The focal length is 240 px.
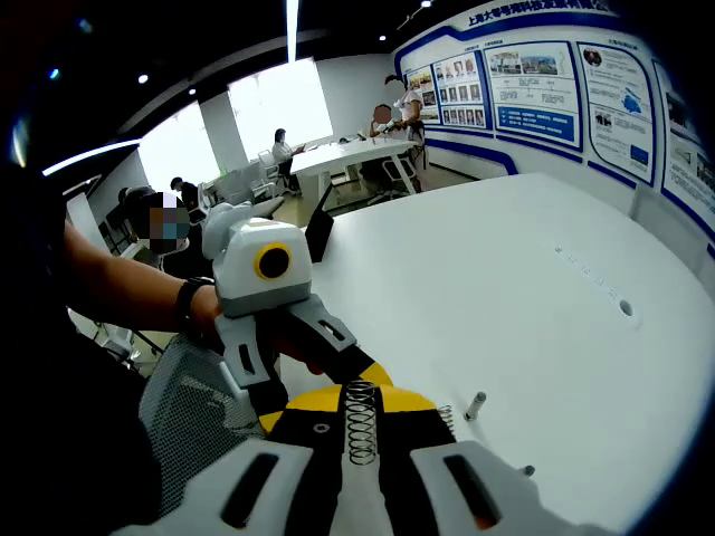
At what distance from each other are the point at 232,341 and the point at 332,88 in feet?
15.436

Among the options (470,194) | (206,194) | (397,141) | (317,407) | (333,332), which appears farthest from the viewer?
(206,194)

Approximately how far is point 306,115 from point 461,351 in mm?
4553

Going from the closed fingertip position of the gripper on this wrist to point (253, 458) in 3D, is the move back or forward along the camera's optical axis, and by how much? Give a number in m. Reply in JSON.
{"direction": "back", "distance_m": 0.081}

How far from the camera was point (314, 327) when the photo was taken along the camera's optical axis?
172mm

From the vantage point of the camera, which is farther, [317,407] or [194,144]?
[194,144]

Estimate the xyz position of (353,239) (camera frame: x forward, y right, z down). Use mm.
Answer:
(585, -21, -93)

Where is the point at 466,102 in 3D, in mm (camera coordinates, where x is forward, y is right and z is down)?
(2194, 1340, -2244)

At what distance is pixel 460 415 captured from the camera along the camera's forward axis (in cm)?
21.6

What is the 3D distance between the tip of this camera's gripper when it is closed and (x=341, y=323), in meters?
0.067

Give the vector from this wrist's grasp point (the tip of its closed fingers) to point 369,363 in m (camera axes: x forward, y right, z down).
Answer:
(0.031, 0.001, -0.001)

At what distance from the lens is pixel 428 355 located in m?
0.292

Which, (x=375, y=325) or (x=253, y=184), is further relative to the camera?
(x=253, y=184)

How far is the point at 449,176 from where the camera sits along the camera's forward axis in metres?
3.017

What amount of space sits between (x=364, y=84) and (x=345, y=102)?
0.537 metres

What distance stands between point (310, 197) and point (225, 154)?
275.6 cm

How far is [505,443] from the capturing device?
0.171m

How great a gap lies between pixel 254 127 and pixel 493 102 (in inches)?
152.53

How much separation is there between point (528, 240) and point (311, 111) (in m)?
4.395

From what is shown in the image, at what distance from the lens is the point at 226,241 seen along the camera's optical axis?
5.82 inches

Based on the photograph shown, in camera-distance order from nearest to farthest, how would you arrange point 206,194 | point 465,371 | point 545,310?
point 465,371
point 545,310
point 206,194

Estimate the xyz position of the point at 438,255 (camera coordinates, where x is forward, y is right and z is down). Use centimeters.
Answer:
(46.0, 15.5, -4.4)

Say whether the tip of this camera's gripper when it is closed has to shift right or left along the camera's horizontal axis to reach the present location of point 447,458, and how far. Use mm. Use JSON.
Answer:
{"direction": "right", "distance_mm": 19}

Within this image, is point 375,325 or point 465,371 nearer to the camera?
point 465,371

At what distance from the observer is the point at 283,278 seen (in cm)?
16.6

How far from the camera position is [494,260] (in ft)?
1.339

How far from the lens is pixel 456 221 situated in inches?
21.85
